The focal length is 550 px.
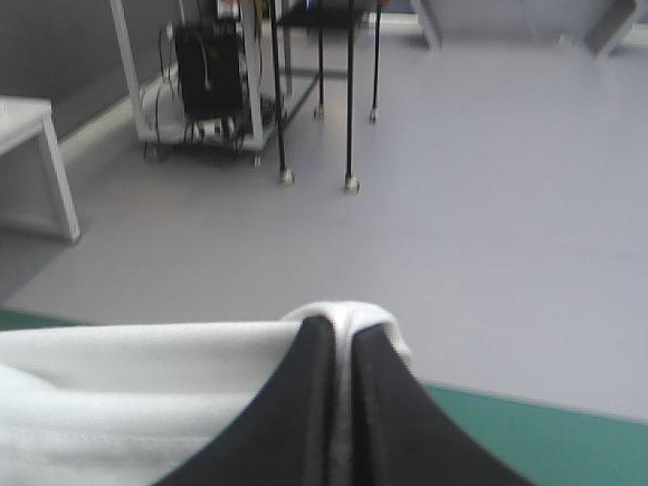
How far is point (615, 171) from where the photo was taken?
2.765 meters

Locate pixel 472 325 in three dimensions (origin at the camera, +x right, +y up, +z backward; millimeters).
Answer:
(499, -278, -1874)

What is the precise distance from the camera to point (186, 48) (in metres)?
2.918

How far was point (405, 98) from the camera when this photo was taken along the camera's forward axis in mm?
3665

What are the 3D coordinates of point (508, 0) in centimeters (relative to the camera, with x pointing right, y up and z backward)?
(141.0, 185.0, -411.5)

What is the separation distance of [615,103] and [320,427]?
159.11 inches

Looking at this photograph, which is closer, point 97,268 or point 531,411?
point 531,411

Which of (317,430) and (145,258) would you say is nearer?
(317,430)

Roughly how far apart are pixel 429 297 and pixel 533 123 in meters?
1.798

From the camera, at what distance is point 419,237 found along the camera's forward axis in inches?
91.69

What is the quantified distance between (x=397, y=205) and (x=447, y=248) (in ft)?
1.293

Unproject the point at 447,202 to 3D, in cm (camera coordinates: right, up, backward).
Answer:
(57.5, 18.8, -255.4)

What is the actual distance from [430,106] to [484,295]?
1.881 meters

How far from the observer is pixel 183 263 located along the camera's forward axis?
7.423 ft

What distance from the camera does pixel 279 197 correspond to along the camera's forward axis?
8.767 ft

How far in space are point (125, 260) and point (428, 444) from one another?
2372mm

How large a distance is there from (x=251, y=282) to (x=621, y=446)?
1.576m

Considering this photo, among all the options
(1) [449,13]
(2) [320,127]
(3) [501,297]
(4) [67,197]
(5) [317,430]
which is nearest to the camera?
(5) [317,430]

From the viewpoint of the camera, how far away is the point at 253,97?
281.2 centimetres

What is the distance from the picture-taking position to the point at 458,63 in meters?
4.240

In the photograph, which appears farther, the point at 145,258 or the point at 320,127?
the point at 320,127

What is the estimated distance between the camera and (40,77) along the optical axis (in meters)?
2.948

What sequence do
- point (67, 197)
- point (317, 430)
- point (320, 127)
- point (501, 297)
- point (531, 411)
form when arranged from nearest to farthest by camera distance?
point (317, 430), point (531, 411), point (501, 297), point (67, 197), point (320, 127)
